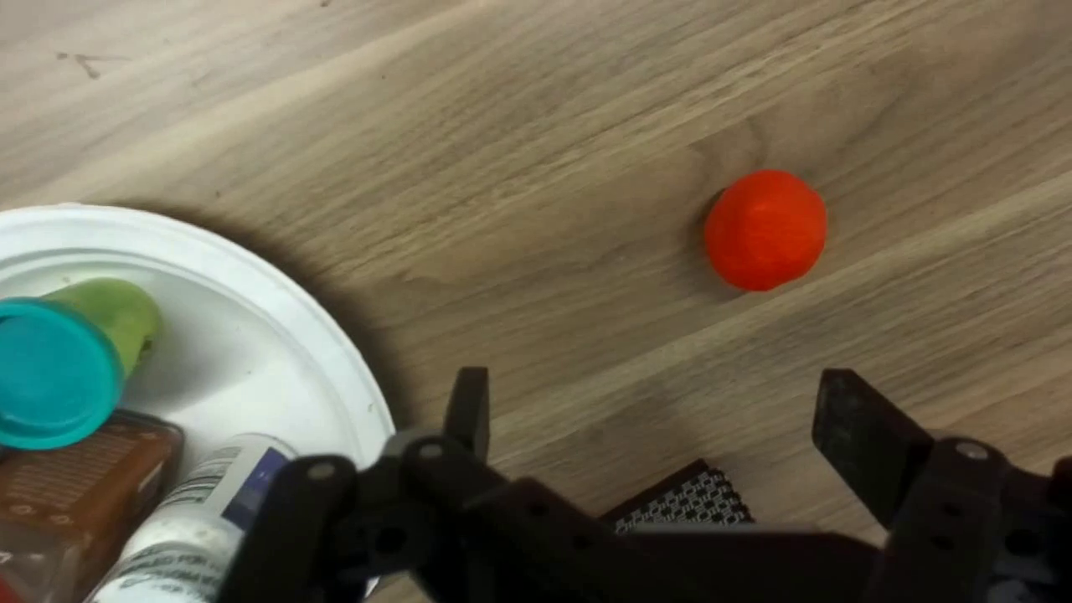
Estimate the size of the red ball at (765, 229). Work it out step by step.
Physical span ≈ 4.1 cm
Opposite edges: (744, 177), (787, 281)
Span in the image = √((787 - 744)² + (281 - 177)²) = 113 px
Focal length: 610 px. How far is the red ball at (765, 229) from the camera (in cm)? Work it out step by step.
Depth = focal length · physical span / span in the image = 610 · 4.1 / 113 = 22.1 cm
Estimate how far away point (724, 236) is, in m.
0.23
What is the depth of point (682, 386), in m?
0.28
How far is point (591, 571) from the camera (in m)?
0.08
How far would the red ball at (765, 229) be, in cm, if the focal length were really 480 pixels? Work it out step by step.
Depth = focal length · physical span / span in the image = 480 · 4.1 / 113 = 17.4 cm
